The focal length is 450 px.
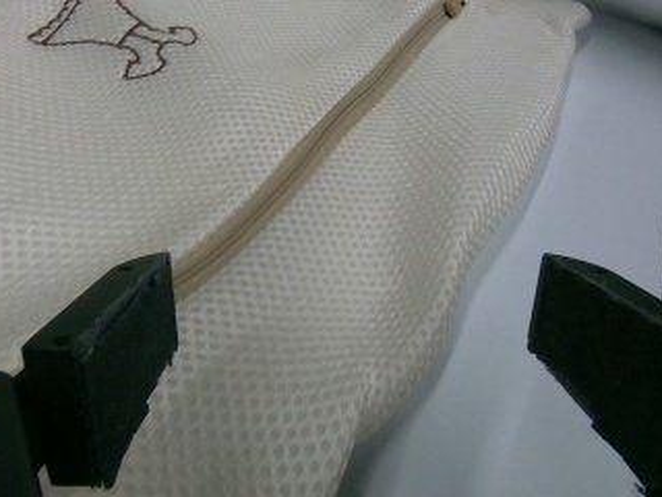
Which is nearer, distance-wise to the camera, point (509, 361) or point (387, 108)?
point (509, 361)

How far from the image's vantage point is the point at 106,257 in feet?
0.485

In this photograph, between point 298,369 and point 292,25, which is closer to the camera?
point 298,369

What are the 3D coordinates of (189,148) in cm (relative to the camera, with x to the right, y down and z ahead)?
(-5.8, -4.1, 18.2)

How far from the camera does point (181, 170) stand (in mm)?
174

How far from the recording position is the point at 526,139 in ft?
0.724

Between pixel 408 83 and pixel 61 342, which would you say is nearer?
pixel 61 342

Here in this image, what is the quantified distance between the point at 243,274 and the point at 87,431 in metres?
0.092

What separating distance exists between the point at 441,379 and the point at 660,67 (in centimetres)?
26.9

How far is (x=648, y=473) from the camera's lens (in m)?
0.069

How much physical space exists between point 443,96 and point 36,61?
0.643 ft

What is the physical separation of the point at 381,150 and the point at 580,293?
0.131 meters

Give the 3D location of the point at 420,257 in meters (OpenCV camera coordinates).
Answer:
(0.033, 0.003, 0.169)

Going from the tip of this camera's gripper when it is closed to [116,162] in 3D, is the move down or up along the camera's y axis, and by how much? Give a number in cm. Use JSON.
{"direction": "up", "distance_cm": 4.0}

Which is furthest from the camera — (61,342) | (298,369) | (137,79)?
(137,79)

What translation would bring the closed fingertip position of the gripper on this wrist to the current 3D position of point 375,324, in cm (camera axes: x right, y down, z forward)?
(0.9, 1.9, 3.7)

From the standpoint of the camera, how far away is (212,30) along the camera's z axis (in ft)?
0.742

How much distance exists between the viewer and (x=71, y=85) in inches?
7.58

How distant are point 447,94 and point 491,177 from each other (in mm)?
59

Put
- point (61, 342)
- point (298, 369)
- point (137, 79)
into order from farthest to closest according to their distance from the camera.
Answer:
point (137, 79) → point (298, 369) → point (61, 342)

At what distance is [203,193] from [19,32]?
13.3 cm

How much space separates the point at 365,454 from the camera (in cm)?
12.7

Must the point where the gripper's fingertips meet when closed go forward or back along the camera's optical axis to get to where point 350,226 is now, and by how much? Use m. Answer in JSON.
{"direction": "forward", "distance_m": 0.060}

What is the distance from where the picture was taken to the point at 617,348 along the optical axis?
0.244 ft

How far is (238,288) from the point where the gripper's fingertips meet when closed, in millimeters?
52

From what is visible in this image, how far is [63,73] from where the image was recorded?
196mm

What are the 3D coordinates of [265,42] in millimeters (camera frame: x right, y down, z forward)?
(-34, -107, 231)
